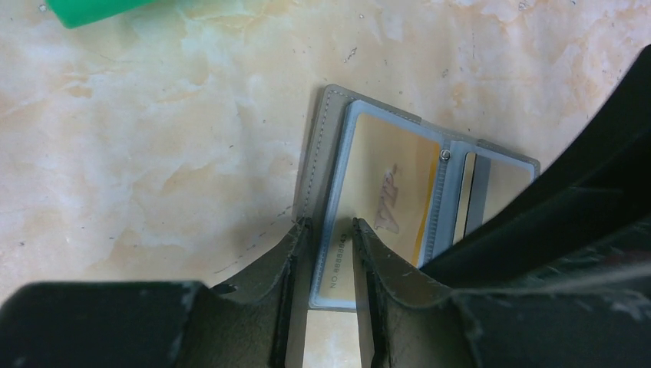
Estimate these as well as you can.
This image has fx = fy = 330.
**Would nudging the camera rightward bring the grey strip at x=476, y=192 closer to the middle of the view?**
yes

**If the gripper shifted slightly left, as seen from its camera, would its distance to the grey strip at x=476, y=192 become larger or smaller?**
larger

